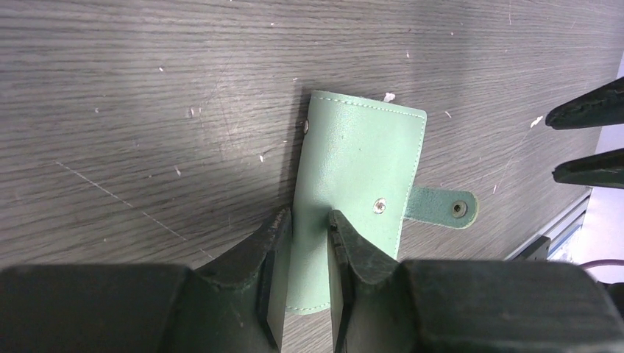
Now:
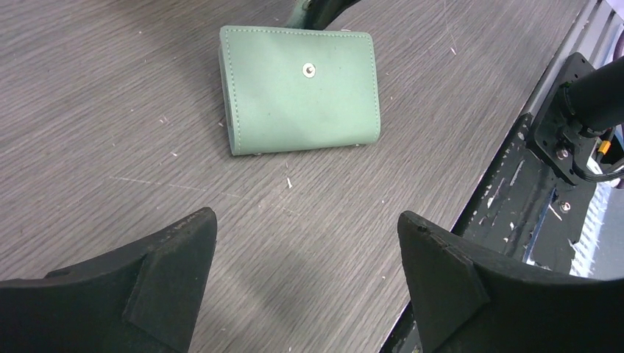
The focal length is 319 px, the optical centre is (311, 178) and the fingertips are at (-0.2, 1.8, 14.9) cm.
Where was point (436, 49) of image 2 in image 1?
[487, 180]
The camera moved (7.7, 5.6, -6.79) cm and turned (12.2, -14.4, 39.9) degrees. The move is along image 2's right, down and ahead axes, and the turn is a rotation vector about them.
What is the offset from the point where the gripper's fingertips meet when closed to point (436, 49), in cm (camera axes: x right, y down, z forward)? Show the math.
In image 1: (487, 180)
Lens distortion: small
Corrected for the turn = (487, 180) rotated by (-12.2, 14.4, -39.9) degrees = (574, 86)
Parallax in x = 574 - 436 = 138 px
Pixels from centre = 574 - 311 = 263 px
Depth = (focal length * move right - pixels from centre * move ahead) / parallax = (319 * 7.7 - 263 * (-6.79)) / 138 = (2456.3 - (-1785.77)) / 138 = 4242.07 / 138 = 30.7 cm
Right of the camera: about 12.2 cm
Down from the camera: about -12.6 cm
From the fingertips = (right, down, depth) - fingertips = (12.2, -12.6, 30.7) - (-0.2, 1.8, 14.9) = (12.4, -14.4, 15.8) cm
Between the fingers? no
